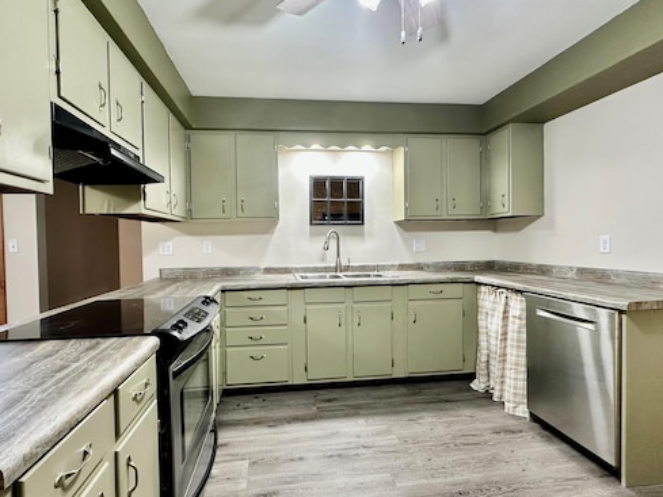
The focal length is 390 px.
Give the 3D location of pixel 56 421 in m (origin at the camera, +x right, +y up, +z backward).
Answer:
(-0.53, -0.33, -0.72)

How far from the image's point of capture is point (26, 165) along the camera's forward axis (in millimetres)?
1119

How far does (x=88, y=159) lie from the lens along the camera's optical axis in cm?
167

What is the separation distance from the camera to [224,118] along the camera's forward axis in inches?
125

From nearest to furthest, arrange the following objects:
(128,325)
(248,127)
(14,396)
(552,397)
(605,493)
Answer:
(14,396)
(128,325)
(605,493)
(552,397)
(248,127)

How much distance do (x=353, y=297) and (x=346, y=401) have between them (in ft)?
2.57

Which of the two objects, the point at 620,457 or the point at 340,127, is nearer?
the point at 620,457

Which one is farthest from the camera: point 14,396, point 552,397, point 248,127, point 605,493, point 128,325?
point 248,127

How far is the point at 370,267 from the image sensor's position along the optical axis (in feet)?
12.0

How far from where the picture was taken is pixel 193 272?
3365 mm

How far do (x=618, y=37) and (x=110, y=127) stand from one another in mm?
2647

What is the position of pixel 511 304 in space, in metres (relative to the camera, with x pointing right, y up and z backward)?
(1.25, -0.39, -2.77)

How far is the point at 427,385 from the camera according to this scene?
323cm

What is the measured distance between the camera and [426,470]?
2.05 metres

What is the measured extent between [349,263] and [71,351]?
2646mm

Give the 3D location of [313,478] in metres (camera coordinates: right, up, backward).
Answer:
(-0.09, -1.17, -1.97)

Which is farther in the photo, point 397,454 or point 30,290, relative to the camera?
point 30,290

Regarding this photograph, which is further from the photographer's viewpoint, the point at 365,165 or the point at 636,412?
the point at 365,165

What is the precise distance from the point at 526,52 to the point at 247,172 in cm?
218

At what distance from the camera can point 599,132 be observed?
2749 mm

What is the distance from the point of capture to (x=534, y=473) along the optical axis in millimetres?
2031

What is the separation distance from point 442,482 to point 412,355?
1.29 metres

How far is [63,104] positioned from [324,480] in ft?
6.60
